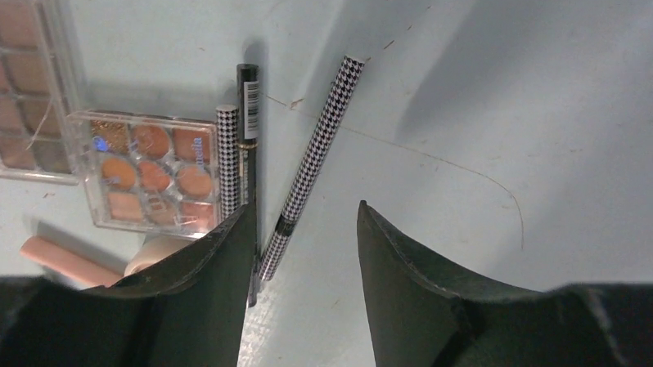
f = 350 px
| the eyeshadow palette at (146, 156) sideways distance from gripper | 8.0 cm to the left |
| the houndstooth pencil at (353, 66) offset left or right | 2.0 cm to the right |
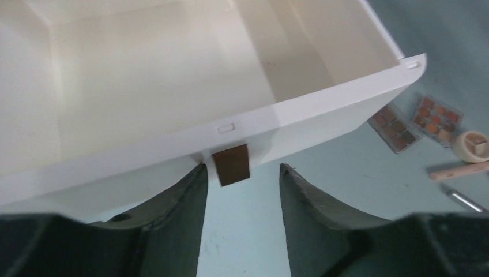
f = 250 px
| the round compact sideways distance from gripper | 34.2 cm to the right |
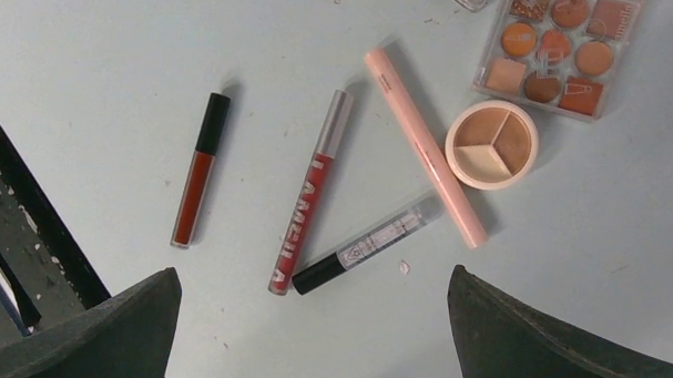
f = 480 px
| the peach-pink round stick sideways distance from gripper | 5.7 cm to the right |
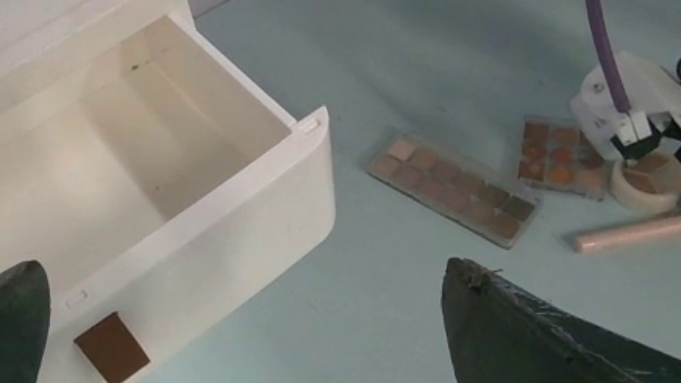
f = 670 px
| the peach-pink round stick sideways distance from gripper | 29.7 cm to the right |
